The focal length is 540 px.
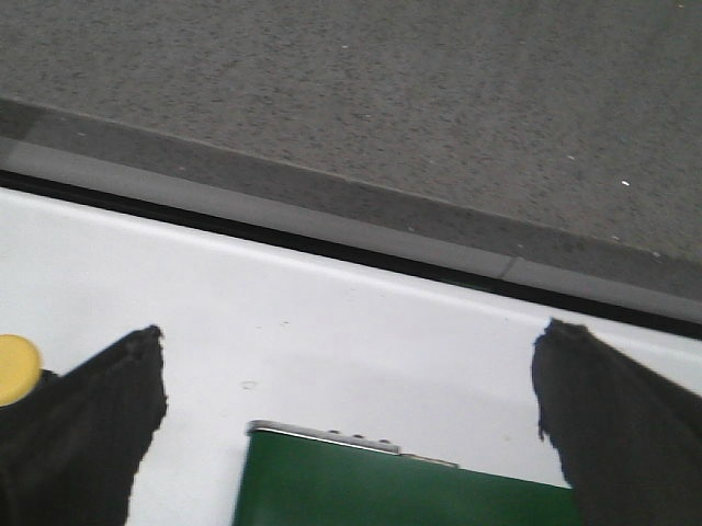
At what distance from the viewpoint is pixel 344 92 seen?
1.377 ft

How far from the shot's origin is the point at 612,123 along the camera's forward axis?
1.523 ft

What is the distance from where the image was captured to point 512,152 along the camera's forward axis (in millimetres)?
414

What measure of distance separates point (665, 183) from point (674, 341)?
5.24 inches

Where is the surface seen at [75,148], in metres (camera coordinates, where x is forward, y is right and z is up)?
(0.380, -0.194, 0.063)

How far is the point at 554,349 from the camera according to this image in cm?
9.8

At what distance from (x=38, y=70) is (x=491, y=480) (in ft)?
1.258

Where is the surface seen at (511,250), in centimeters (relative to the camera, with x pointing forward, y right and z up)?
(39.8, 11.8, -0.9)

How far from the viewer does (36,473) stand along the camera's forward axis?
0.064m

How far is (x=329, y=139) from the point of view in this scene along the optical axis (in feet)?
1.258

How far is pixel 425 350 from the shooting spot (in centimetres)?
40.1

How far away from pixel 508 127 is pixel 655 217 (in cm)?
12.7

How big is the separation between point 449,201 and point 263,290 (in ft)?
0.504

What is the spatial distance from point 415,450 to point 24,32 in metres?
0.400

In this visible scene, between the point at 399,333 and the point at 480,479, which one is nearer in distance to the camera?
the point at 480,479

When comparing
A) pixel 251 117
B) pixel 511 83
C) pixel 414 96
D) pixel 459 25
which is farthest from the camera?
pixel 459 25

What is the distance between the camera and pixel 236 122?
376mm

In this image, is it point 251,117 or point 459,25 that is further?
point 459,25

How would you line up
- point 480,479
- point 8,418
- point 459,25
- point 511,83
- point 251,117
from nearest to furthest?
point 8,418 → point 480,479 → point 251,117 → point 511,83 → point 459,25

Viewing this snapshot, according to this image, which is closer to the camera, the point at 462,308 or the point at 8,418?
the point at 8,418

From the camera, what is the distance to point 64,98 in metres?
0.358

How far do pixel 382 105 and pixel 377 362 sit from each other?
195 millimetres

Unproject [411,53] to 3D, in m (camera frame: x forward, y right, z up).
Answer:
(0.470, 0.052, 0.162)
